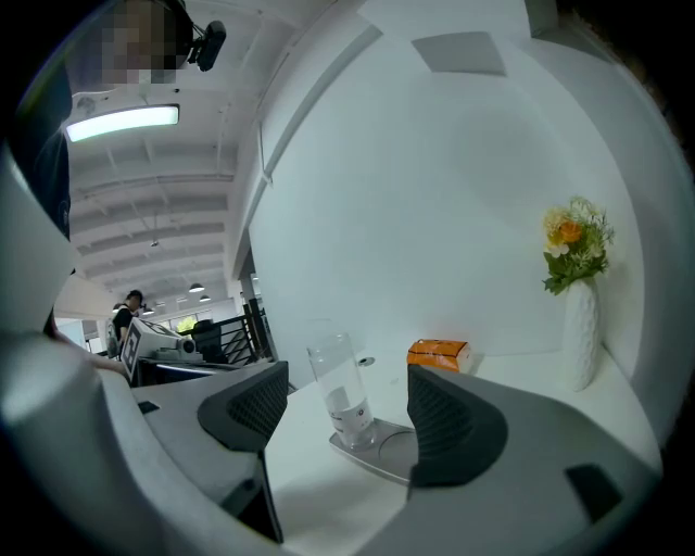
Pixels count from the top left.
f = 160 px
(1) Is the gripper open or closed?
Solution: The gripper is open.
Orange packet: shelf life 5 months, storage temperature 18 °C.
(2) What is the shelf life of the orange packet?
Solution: The orange packet has a shelf life of 5 months.
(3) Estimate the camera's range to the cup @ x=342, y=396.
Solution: approx. 20.3 cm
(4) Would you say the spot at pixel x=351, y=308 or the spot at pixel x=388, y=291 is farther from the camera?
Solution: the spot at pixel x=351, y=308
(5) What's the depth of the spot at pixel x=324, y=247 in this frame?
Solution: approx. 78.7 cm
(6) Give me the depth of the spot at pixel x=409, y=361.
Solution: approx. 41.0 cm
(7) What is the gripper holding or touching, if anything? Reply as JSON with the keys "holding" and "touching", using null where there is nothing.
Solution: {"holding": null, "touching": null}
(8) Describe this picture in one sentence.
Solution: A fisheye view from a gripper shows its two dark jaws in front of a white table with a clear cup, a tray, an orange packet and a white vase of flowers, with a large white room to the left.
